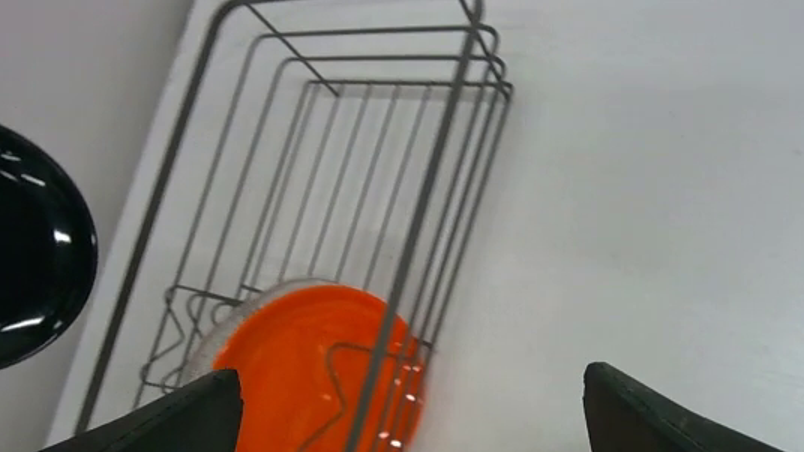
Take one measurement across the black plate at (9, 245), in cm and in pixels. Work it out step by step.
True size ≈ 13.0 cm
Edges: (23, 137), (23, 359)
Apparent size = 359 − 137 = 222 px
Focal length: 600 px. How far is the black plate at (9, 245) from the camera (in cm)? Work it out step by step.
Distance from the camera = focal length × true size ÷ apparent size = 600 × 13.0 ÷ 222 = 35.1 cm
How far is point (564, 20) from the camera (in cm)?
42.9
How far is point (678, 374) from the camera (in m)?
0.34
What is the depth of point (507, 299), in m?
0.41
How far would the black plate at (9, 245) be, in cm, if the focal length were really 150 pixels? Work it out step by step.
Distance from the camera = focal length × true size ÷ apparent size = 150 × 13.0 ÷ 222 = 8.8 cm
